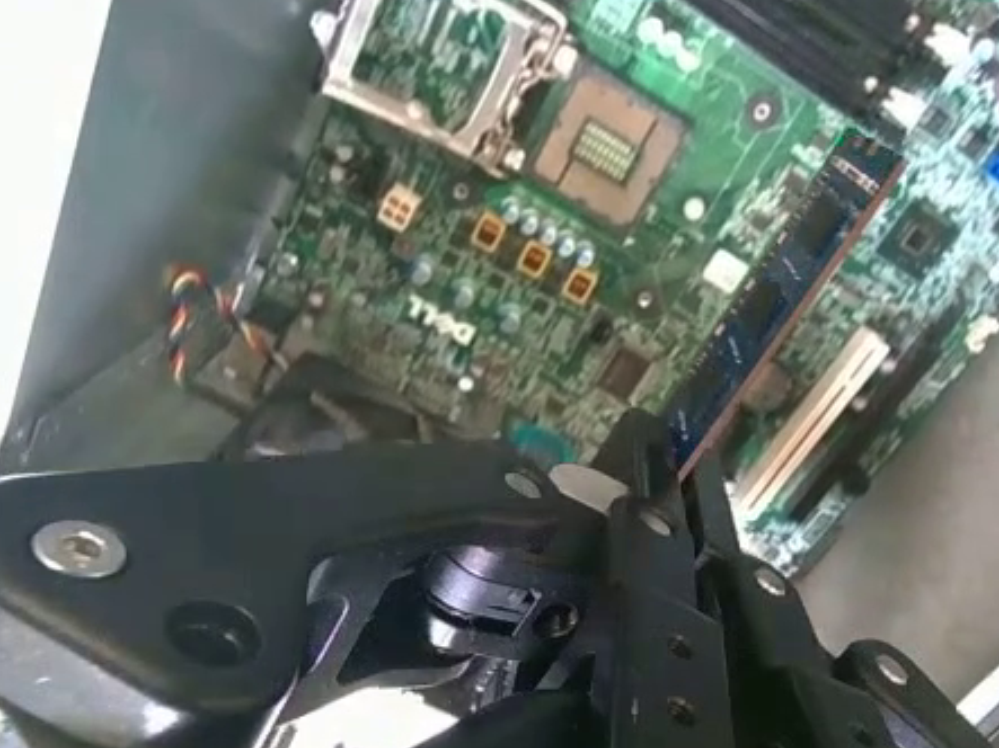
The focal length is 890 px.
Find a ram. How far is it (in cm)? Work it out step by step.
Pixel: (779, 296)
Opposite edges: (674, 448), (879, 146)
Size in the image = √((879 − 674)² + (448 − 146)²) = 365 px
Actual size ≈ 5.7 cm
Distance from the camera = focal length × actual size / size in the image = 890 × 5.7 / 365 = 13.9 cm
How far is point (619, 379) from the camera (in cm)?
34.5
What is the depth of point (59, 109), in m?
0.17
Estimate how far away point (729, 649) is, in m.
0.11
